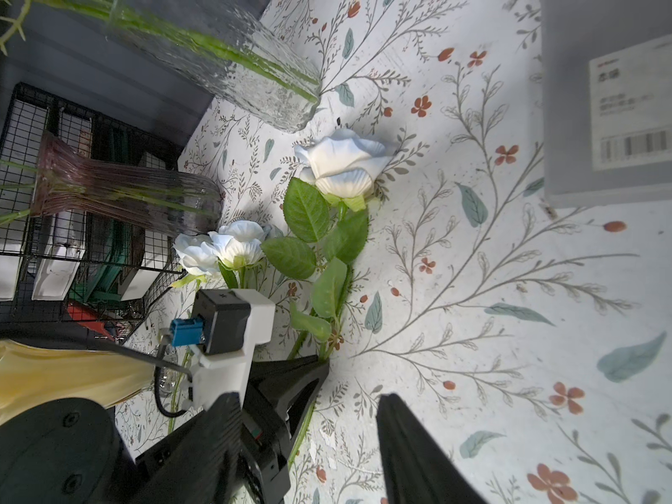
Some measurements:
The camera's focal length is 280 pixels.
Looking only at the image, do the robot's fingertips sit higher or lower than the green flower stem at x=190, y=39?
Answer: Lower.
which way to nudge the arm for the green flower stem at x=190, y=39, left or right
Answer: Left.
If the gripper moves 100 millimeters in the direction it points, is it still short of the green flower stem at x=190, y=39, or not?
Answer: Yes.
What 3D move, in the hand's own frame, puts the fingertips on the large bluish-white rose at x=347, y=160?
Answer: Right 26 millimeters, up 46 millimeters and forward 162 millimeters.
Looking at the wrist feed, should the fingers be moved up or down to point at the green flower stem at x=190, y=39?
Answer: Up.
